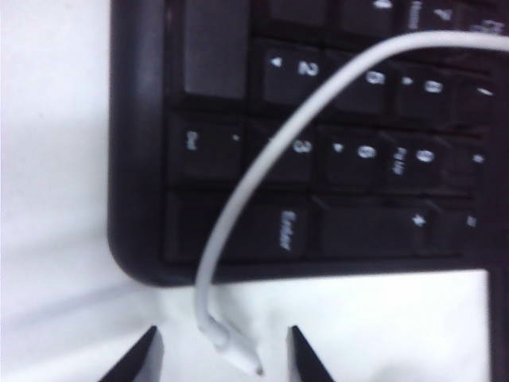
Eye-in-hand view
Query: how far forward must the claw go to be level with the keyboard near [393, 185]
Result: About 3 centimeters.
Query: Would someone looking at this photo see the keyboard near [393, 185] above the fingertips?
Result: Yes.
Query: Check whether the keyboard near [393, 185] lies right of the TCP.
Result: Yes.
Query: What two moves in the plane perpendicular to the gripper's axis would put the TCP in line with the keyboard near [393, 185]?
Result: Right by 5 centimeters and up by 3 centimeters.
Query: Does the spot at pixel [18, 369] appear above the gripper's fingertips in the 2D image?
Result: No.
